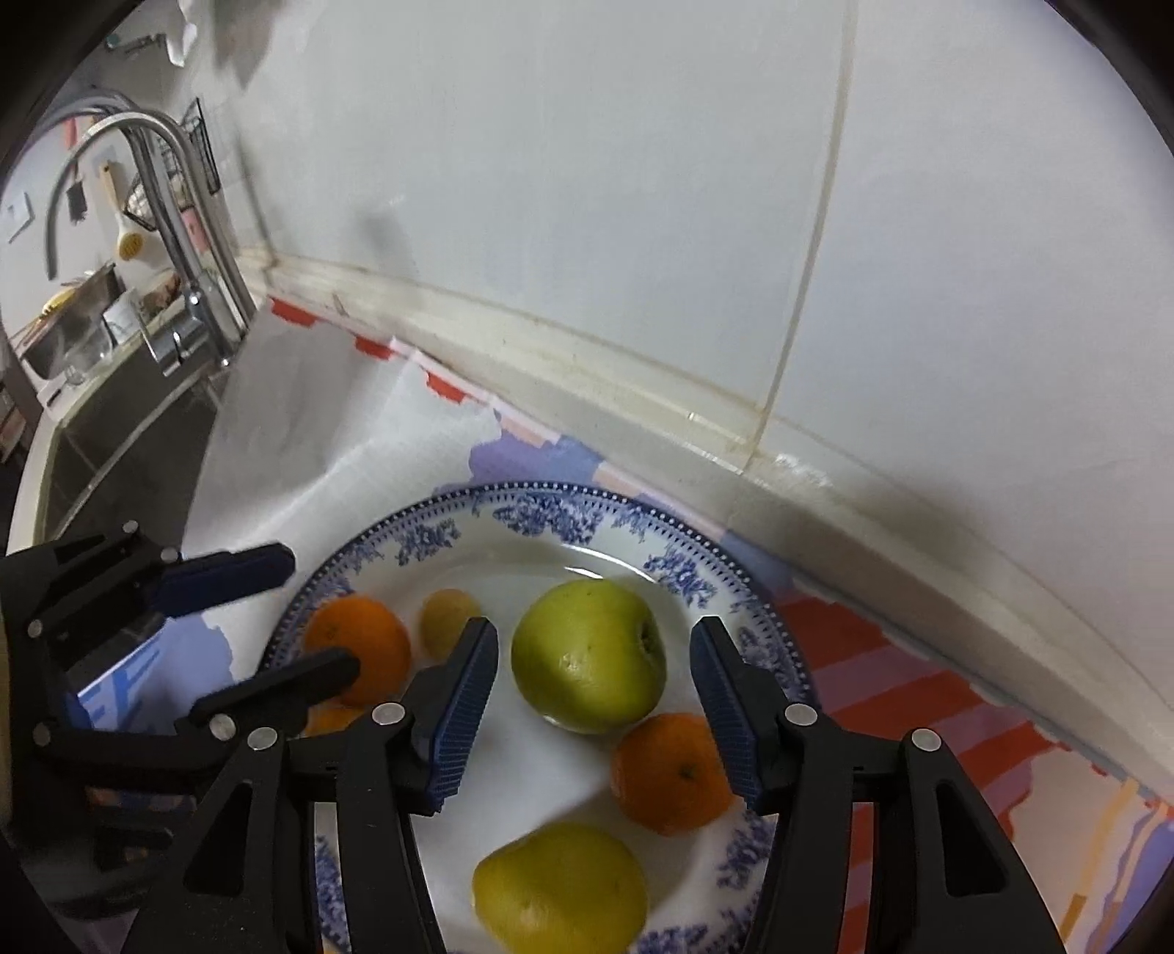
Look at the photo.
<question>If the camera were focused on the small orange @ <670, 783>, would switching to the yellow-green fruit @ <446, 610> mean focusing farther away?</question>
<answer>yes</answer>
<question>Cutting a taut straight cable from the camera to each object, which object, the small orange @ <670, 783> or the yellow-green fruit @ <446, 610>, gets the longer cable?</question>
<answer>the yellow-green fruit</answer>
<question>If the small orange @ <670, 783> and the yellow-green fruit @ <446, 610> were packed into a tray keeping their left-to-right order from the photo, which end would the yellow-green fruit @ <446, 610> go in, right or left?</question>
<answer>left</answer>
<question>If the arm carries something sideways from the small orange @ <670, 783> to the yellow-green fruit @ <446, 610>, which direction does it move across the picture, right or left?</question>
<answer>left</answer>
